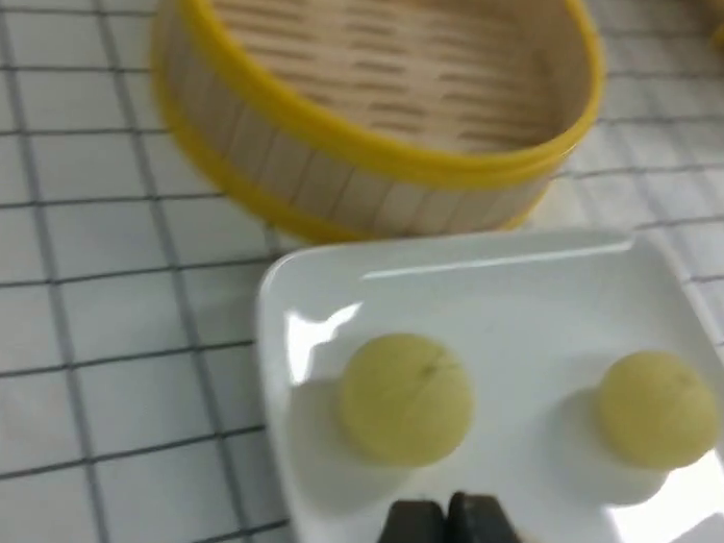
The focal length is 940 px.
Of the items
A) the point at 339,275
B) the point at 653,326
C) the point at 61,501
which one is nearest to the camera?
the point at 61,501

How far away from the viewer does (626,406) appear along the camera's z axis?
0.40 m

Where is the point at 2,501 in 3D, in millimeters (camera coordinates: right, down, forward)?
(-121, 78, 320)

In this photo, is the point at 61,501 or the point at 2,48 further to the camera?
the point at 2,48

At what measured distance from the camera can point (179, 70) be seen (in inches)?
16.95

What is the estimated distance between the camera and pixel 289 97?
1.285ft

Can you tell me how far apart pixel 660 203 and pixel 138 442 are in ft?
1.16

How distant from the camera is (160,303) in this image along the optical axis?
391 mm

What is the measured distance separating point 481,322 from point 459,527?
33.7 centimetres

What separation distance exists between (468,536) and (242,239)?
13.25 inches

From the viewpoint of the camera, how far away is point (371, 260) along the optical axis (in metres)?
0.42

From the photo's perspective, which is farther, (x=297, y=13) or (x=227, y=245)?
(x=297, y=13)

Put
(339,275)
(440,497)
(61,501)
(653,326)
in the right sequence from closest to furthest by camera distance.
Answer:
(61,501) → (440,497) → (339,275) → (653,326)

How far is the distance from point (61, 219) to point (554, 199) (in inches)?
10.48

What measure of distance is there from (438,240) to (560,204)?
12.2 centimetres

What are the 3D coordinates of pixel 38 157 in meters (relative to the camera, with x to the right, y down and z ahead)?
(-0.140, -0.049, 0.418)

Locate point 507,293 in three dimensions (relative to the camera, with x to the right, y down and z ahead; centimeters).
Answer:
(7.1, 1.1, 45.4)

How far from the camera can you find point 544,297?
0.46 meters

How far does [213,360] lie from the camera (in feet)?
1.26

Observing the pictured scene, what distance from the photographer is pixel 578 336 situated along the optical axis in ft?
1.49

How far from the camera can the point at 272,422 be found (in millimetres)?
353

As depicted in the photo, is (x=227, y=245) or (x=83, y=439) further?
(x=227, y=245)

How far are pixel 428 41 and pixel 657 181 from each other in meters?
0.17
